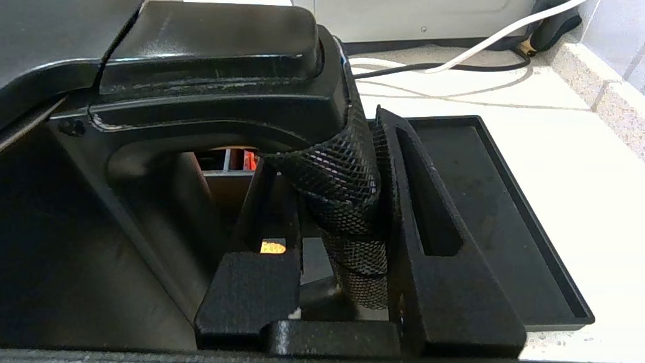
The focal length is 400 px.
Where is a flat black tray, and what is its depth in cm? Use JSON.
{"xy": [486, 196], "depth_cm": 38.8}
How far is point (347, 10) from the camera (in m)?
0.539
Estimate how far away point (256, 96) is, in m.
0.080
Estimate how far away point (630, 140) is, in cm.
43.8
